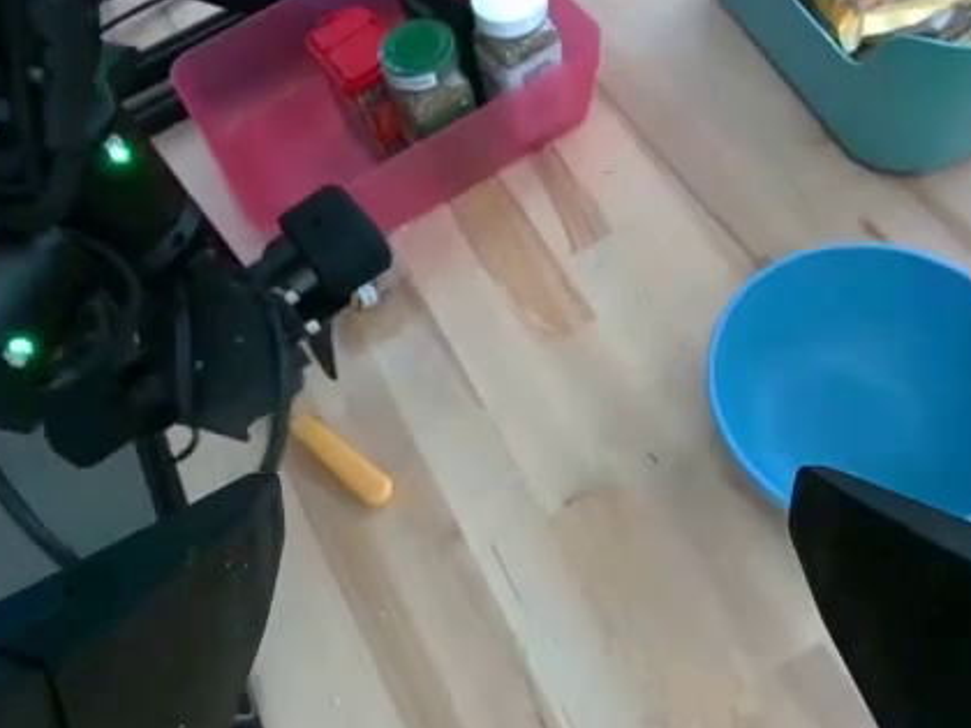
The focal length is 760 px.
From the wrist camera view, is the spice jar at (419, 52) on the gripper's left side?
Yes

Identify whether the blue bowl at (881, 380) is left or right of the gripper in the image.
Right

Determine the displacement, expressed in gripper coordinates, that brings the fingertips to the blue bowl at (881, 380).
Right 205mm, then down 85mm, then forward 286mm

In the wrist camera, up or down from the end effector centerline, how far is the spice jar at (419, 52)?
Up 82mm

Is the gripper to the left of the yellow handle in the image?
No

